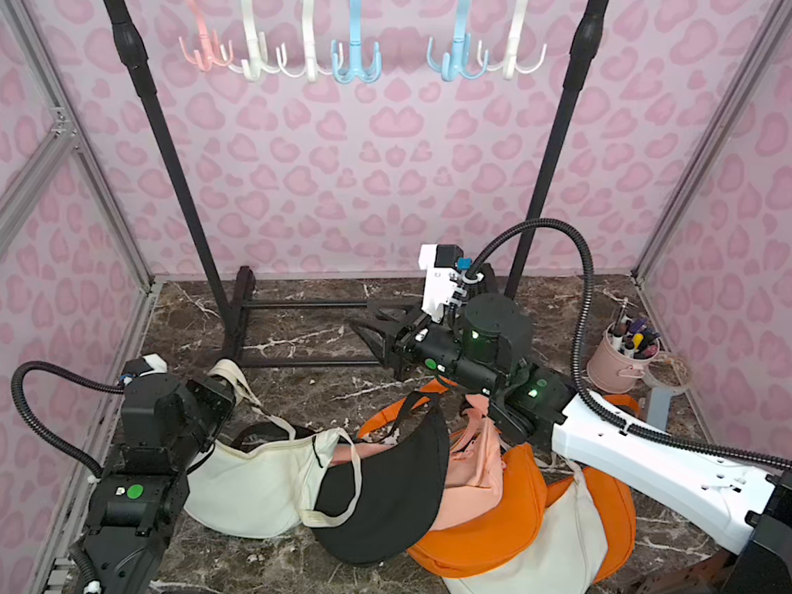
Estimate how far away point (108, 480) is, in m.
0.536
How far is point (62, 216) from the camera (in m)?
0.965
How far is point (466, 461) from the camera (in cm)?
88.4
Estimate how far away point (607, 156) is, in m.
1.041
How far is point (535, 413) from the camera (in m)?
0.541
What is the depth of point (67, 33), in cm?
85.5
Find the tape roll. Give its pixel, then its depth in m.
(671, 371), 1.059 m
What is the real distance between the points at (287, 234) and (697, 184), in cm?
85.7
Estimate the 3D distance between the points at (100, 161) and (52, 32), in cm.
23.4
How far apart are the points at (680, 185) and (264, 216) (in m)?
0.876
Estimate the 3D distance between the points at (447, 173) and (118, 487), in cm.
83.0
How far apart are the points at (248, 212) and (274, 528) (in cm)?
65.1
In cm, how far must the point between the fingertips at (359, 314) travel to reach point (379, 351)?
6.2
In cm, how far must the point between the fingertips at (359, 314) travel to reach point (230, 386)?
21.4
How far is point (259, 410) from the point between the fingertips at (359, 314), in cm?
21.6
